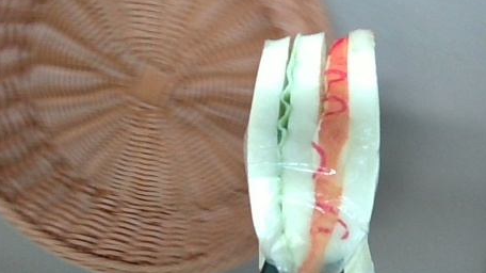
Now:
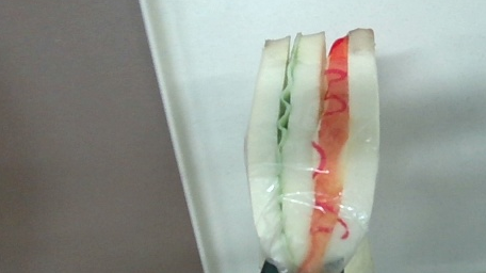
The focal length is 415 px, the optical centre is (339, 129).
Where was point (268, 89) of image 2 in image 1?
moved
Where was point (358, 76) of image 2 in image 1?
moved
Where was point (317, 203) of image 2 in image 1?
moved
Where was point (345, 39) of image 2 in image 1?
moved
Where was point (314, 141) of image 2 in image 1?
moved
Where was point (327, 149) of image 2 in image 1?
moved
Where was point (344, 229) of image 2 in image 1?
moved
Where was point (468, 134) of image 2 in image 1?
out of view
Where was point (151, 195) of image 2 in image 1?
[480, 213]
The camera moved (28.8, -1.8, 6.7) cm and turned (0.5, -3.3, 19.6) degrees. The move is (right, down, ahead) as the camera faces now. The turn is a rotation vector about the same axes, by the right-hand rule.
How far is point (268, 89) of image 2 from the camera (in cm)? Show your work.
In image 1: it moved, so can't triangulate
Depth by eye ≈ 15.2 cm
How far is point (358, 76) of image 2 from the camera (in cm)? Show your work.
In image 1: it moved, so can't triangulate
Depth by eye ≈ 15.1 cm
